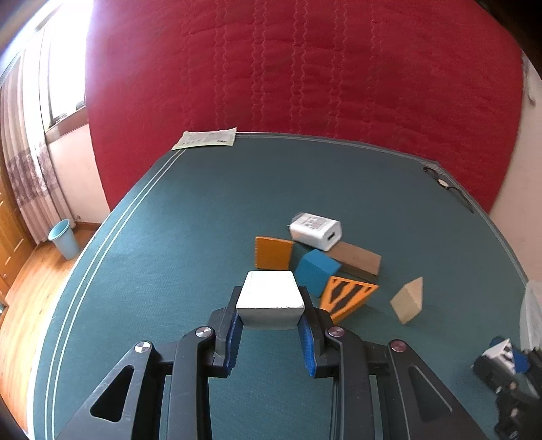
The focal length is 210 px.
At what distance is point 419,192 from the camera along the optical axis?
32.9 cm

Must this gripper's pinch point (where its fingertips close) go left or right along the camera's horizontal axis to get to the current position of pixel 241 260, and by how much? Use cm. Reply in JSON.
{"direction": "left", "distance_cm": 3.0}

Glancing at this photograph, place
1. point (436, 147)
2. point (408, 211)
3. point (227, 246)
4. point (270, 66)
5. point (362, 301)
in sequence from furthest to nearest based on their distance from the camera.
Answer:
point (436, 147)
point (270, 66)
point (408, 211)
point (227, 246)
point (362, 301)

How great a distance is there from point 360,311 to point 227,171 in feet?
0.94

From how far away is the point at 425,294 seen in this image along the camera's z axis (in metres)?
0.17

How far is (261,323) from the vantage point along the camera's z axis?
0.10 m

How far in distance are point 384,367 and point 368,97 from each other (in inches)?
23.37

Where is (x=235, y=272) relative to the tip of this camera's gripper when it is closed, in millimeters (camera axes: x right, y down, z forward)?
(-34, -2, 58)

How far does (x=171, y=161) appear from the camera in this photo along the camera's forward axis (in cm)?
36.6

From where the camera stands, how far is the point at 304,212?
0.26m

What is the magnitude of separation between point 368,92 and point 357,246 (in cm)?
46.5

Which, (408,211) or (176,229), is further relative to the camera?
(408,211)

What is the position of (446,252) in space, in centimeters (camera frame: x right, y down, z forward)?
(24.1, 2.0, 21.6)

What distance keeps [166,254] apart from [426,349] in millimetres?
272

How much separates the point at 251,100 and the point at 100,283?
0.52m

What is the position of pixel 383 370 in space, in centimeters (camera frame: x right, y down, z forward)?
(4.4, 5.2, 6.1)

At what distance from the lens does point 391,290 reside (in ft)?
0.58

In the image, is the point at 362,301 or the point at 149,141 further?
the point at 149,141

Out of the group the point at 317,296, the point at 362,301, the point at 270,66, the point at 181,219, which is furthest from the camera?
the point at 270,66

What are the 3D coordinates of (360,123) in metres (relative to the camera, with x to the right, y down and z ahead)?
(0.240, -0.310, 0.472)

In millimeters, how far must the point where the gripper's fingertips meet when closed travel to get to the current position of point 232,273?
68

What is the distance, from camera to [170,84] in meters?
0.41

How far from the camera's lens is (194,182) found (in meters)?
0.30

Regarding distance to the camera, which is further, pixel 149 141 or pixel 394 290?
pixel 149 141

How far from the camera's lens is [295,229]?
206mm

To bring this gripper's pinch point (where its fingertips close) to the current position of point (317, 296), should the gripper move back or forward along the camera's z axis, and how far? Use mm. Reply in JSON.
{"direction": "forward", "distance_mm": 41}

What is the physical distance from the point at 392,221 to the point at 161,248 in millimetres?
293
